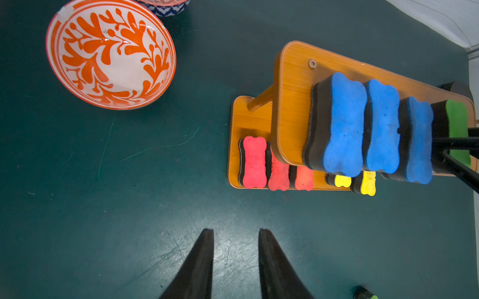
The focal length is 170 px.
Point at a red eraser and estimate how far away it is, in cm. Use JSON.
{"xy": [251, 179], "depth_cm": 24.0}
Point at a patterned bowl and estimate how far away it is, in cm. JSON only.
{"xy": [112, 53], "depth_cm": 20.4}
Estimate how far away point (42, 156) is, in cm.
19.2
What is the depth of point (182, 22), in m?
0.250
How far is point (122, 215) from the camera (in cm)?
21.3
